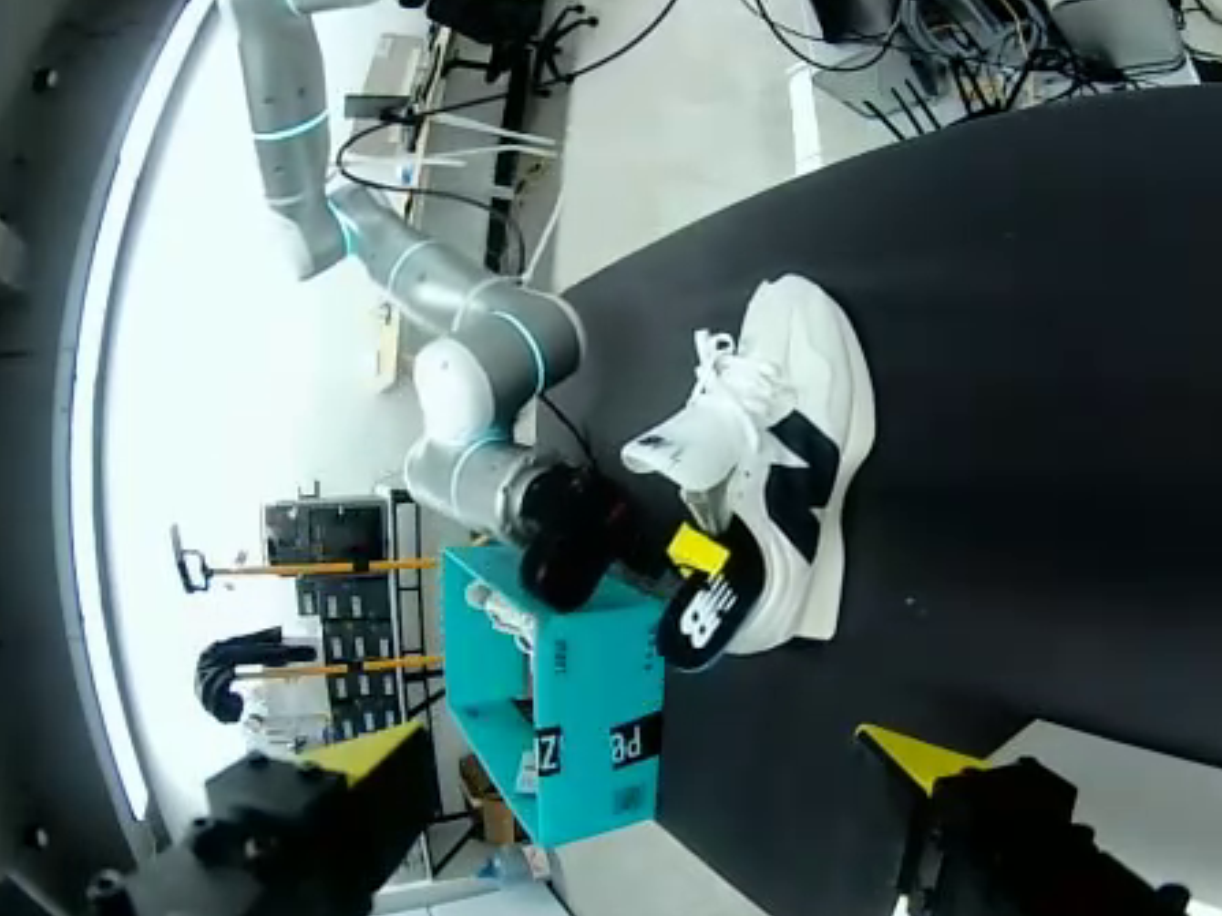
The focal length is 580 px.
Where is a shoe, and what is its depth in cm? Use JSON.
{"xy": [769, 438], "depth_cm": 39.3}
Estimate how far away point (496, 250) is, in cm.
327.9
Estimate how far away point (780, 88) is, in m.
1.327
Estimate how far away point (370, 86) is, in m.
2.420
